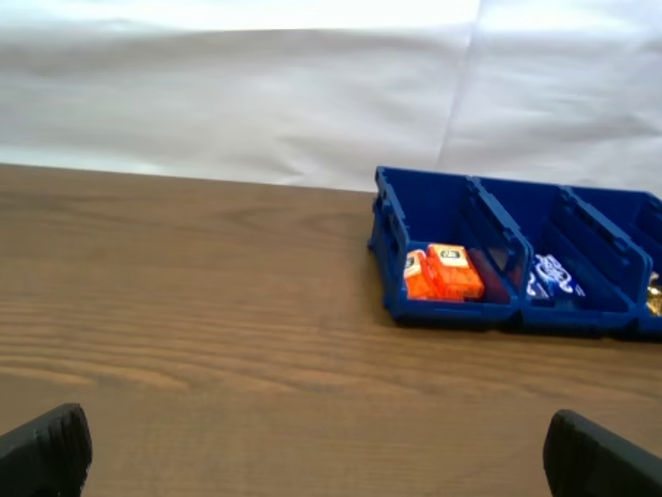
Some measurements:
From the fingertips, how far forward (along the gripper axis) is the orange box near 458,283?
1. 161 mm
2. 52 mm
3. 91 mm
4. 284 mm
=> 4
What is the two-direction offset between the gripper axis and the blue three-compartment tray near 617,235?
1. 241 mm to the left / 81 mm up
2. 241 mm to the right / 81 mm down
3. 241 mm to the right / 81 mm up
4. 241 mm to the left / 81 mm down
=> 2
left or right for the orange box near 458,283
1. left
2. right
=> 2
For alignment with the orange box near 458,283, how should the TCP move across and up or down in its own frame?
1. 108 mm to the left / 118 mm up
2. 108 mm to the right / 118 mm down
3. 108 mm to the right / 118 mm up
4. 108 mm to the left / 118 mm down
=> 2
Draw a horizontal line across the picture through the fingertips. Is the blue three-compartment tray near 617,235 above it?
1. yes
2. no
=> 1
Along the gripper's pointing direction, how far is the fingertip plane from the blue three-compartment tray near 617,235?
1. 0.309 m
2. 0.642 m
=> 1
